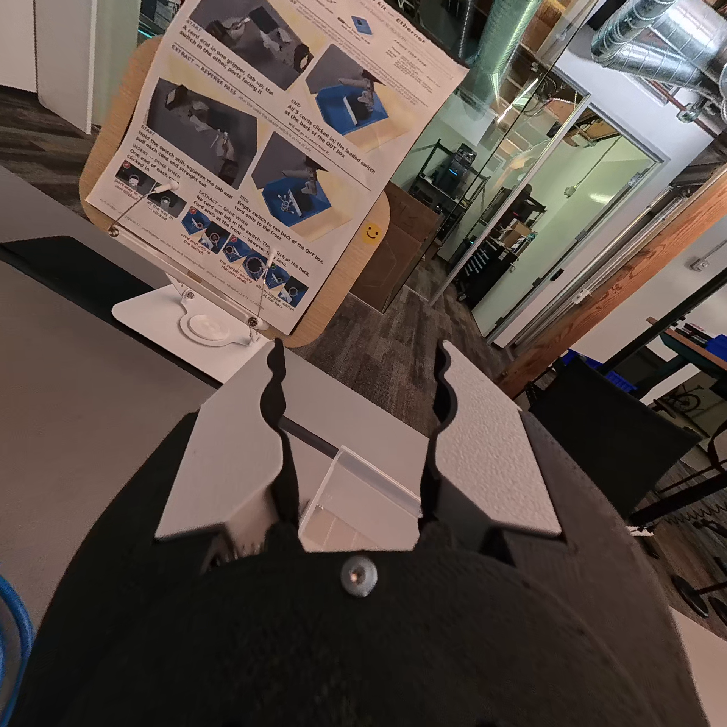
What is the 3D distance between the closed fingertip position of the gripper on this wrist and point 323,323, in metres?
0.256

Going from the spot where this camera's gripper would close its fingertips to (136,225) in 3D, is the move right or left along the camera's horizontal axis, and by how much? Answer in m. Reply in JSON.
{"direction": "left", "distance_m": 0.270}

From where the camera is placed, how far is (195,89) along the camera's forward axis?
342mm

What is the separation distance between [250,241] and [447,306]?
4.367 m

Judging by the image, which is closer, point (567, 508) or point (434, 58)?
point (567, 508)

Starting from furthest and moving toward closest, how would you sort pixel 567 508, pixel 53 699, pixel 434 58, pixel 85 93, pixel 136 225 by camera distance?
pixel 85 93 → pixel 434 58 → pixel 136 225 → pixel 567 508 → pixel 53 699

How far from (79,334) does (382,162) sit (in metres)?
0.444

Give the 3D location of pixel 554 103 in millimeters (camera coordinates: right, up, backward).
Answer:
(2292, 3108, -3652)

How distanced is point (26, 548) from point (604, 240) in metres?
4.463

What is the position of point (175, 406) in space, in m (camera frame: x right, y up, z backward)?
(-0.246, -0.056, -0.398)

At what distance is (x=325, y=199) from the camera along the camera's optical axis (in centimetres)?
36.5

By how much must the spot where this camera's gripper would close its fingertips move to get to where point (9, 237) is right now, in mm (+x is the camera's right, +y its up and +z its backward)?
(-519, 173, -294)

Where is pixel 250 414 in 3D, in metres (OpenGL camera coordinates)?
(-0.033, -0.015, -0.090)

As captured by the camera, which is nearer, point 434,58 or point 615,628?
point 615,628

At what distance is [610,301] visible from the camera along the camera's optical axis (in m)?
2.382

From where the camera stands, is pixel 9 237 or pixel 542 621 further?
pixel 9 237

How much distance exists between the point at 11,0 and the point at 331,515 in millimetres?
3764

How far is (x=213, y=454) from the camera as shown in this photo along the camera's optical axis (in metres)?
0.077

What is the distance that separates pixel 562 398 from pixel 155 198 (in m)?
0.865

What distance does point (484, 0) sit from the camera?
3.585 metres

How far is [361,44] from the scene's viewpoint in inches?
14.04

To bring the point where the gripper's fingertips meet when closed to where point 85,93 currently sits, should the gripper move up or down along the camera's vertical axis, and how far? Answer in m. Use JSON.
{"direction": "up", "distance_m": 2.023}

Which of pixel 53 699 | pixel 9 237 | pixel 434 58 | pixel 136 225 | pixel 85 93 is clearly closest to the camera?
pixel 53 699

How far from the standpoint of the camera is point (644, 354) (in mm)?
2830

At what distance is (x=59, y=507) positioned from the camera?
0.275m

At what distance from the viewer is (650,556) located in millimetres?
2279

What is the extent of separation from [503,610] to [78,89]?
147.93 inches
